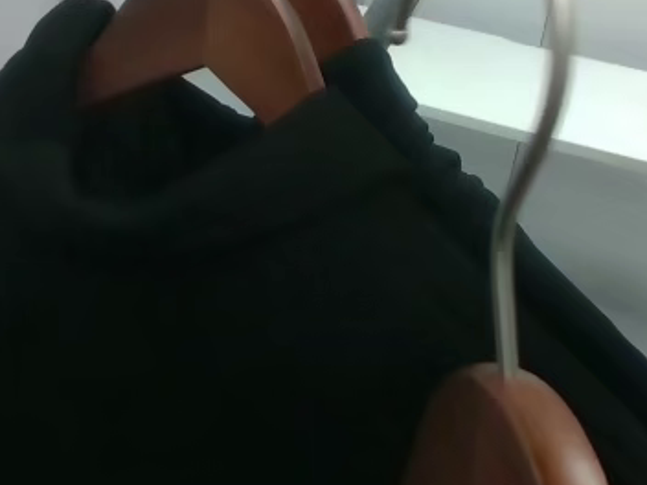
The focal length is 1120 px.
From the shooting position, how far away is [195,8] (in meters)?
0.453

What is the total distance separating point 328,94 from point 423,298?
85 millimetres

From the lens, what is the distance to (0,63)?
110.3 cm

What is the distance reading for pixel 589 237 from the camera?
2367 mm

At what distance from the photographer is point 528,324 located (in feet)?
1.385

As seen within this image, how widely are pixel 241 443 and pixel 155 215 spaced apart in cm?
9.5

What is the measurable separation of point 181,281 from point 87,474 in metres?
0.100

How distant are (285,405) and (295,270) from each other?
0.052 metres

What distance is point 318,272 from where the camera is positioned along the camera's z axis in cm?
41.8

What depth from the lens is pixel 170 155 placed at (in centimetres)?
48.9

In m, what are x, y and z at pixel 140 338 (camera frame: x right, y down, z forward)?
(-0.073, 0.038, 0.445)

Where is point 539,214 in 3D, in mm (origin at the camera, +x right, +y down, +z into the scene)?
(451, -59, 2368)

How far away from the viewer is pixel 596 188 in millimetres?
2309

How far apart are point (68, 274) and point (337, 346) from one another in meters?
0.117

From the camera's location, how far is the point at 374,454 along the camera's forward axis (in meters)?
0.415

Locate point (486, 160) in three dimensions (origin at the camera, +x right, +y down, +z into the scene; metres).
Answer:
(0.328, -0.165, 2.289)

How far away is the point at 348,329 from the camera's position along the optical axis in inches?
16.32

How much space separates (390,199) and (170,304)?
9.5 centimetres
